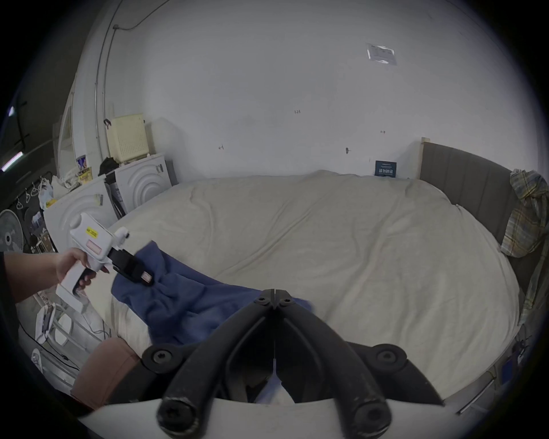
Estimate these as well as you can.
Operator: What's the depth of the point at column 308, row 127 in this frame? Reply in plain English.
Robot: From the lens, the point at column 308, row 127 is about 0.997 metres away.
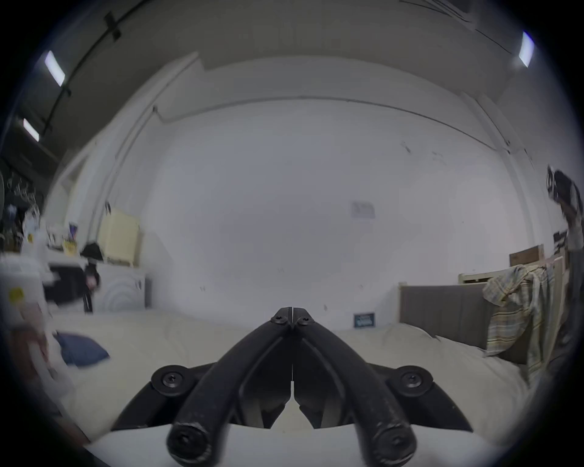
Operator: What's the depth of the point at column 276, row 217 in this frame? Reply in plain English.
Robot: From the lens, the point at column 276, row 217 is about 1.402 metres away.
